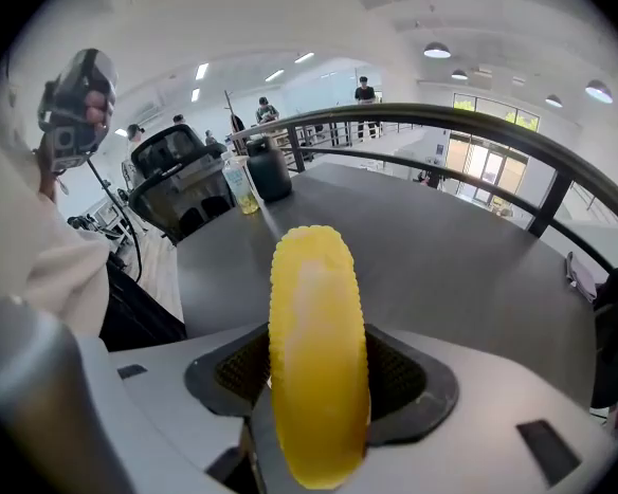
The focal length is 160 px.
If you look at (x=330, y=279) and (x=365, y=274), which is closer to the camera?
(x=330, y=279)

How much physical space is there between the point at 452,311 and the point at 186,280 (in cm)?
58.4

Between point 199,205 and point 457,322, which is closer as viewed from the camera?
point 457,322

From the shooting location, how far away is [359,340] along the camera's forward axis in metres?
0.071

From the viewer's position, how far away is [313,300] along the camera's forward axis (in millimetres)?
77

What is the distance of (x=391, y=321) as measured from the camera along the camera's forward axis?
0.206 meters

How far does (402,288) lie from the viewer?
23.6cm

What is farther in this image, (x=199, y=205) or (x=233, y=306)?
(x=199, y=205)

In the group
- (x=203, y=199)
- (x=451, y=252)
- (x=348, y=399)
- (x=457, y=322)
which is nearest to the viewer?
(x=348, y=399)

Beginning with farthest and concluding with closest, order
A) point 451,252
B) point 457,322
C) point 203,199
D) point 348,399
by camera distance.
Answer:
point 203,199 → point 451,252 → point 457,322 → point 348,399

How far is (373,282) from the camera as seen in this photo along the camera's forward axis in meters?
0.258

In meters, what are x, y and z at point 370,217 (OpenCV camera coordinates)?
(0.154, -0.075, 0.380)

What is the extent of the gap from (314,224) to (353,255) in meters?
0.145

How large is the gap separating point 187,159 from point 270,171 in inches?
16.83

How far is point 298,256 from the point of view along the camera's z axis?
0.089 meters

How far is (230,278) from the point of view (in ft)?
1.127

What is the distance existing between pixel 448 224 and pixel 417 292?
0.707 ft

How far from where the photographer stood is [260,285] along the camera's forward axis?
0.312 m

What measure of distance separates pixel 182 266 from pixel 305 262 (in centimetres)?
51.9

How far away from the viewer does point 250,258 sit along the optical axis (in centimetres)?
37.6

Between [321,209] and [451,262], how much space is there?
0.343 m

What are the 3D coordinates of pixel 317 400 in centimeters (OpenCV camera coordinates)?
(0.3, 7.0, 5.6)

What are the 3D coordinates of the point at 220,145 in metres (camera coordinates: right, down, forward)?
(-0.403, -0.459, 0.614)
